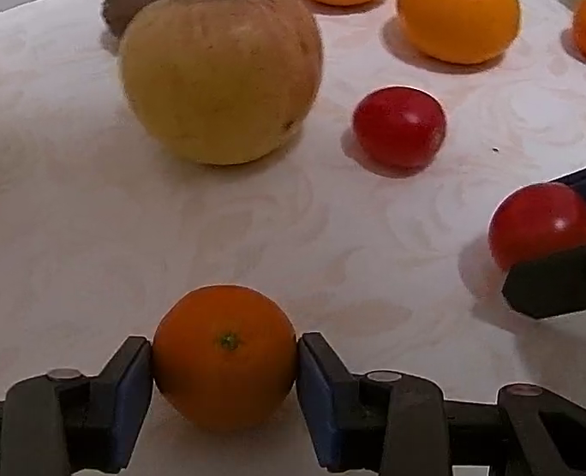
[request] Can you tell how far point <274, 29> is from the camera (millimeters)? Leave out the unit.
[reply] 196
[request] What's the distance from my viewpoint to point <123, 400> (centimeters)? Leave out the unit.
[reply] 11.1
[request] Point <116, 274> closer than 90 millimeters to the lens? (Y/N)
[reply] N
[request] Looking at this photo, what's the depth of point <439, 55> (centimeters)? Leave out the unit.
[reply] 27.0
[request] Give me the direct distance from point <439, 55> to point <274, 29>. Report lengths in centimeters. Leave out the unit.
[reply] 10.3
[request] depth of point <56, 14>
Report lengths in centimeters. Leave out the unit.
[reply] 32.0
